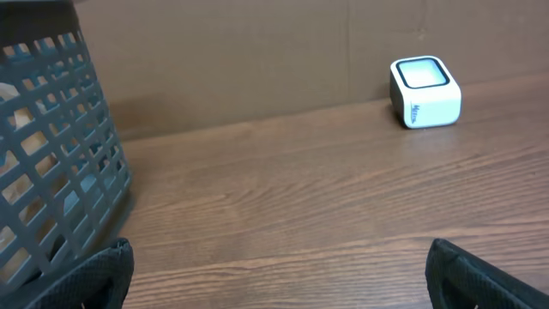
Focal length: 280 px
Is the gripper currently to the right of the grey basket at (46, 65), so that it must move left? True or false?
True.

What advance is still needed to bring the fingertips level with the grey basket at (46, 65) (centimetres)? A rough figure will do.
20

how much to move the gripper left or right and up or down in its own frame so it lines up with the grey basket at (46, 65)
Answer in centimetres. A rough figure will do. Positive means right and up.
[-22, 3]

